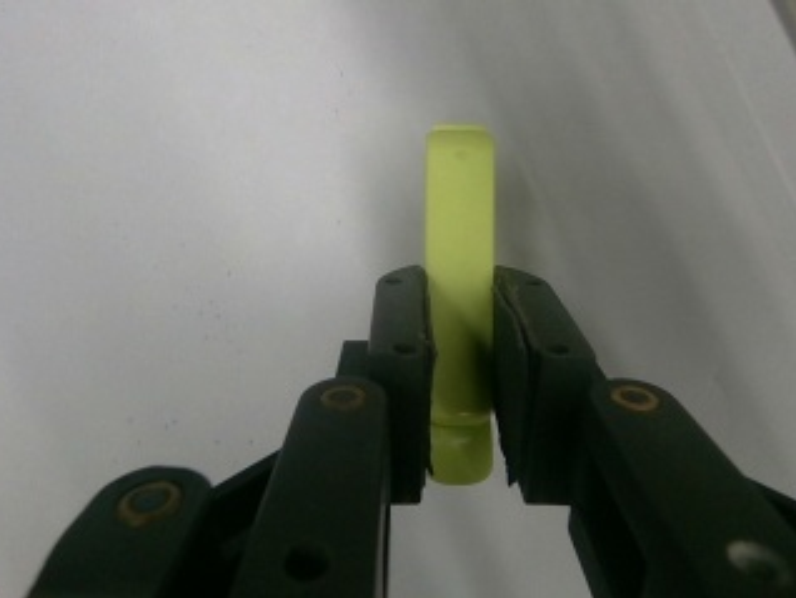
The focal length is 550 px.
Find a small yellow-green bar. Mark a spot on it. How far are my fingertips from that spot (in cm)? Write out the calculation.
Where the fingertips would meet: at (457, 331), depth ≈ 11.2 cm
Small yellow-green bar: at (461, 263), depth ≈ 8.9 cm
Forward = object depth - fingertip depth = 8.9 - 11.2 = -2.3 cm
Right of the fingertips ≈ -0.1 cm
Down from the fingertips ≈ -1.2 cm
Distance = √(forward² + right² + down²) = √((-2.3)² + (-0.1)² + (-1.2)²) = 2.6 cm
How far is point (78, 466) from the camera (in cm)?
13.3
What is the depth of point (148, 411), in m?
0.132
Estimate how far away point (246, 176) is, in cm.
13.1
